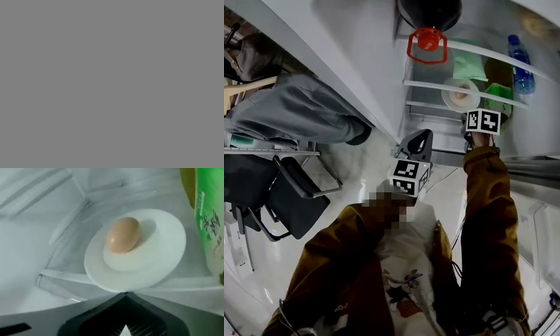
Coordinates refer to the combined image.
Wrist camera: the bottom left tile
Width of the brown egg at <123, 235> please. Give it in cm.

4.4 cm

